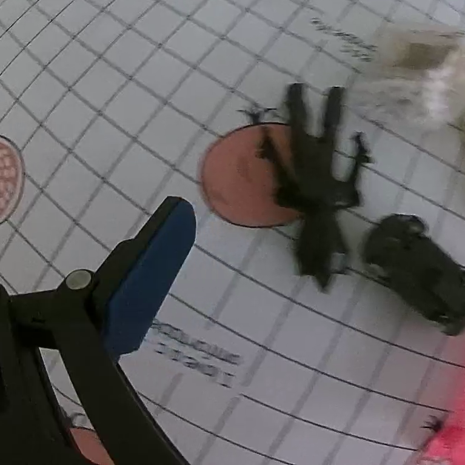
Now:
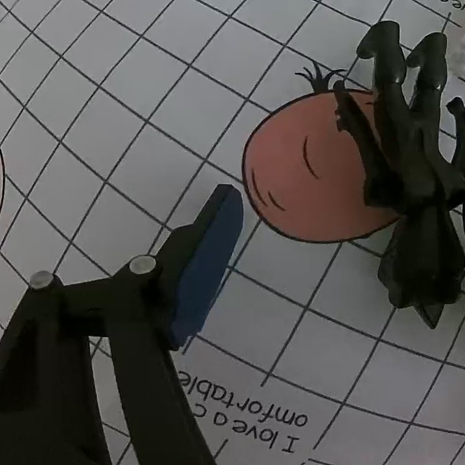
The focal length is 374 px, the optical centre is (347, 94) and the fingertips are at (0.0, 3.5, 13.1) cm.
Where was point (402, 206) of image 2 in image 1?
[302, 208]
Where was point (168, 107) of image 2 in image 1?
[149, 130]
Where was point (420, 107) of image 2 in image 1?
[325, 139]
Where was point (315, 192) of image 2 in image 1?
[249, 192]
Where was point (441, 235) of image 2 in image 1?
[326, 230]
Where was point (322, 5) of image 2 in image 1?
[262, 60]
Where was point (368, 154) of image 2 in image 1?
[277, 172]
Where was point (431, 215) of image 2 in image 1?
[322, 216]
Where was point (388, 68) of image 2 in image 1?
[295, 114]
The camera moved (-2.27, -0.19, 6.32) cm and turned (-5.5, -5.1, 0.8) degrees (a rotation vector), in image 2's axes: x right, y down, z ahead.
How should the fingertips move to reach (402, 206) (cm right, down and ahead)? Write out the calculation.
Match in image 1: (302, 208)
Lens distortion: small
Without the rotation = (302, 208) rotated by (5.5, 5.1, -0.8) degrees = (337, 170)
Parallax in x = 337 - 402 = -65 px
Pixels from centre = 337 - 347 = -10 px
Depth = (focal length * move right - pixels from centre * move ahead) / parallax = (374 * (-2.27) - (-10) * 6.32) / (-65) = (-848.98 - (-63.2)) / (-65) = -785.78 / (-65) = 12.1 cm
Right of the camera ≈ 1.9 cm
Down from the camera ≈ 3.8 cm
Offset = (right, down, depth) - fingertips = (1.9, 3.8, 12.1) - (0.0, 3.5, 13.1) = (1.9, 0.3, -1.0) cm
Would closing now pinch that exact spot? yes
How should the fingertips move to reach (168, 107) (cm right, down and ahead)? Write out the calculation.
Match in image 1: (149, 130)
Lens distortion: too large to triangulate
Depth ≈ 13.7 cm
Right of the camera ≈ -7.1 cm
Down from the camera ≈ 0.5 cm
Offset = (right, down, depth) - fingertips = (-7.1, 0.5, 13.7) - (0.0, 3.5, 13.1) = (-7.1, -3.0, 0.6) cm
Would closing now pinch that exact spot? no
